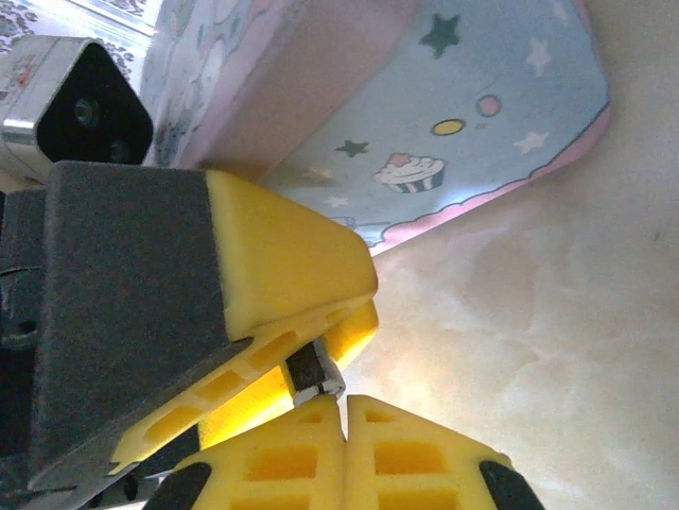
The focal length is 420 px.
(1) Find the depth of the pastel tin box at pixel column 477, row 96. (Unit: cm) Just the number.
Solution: 7.3
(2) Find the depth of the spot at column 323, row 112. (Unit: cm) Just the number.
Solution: 7.3
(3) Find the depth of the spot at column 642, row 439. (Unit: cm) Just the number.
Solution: 8.1
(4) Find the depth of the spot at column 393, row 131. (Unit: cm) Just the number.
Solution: 7.8
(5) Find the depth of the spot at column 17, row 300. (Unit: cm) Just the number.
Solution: 7.2
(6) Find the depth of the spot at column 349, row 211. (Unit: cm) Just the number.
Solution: 11.0
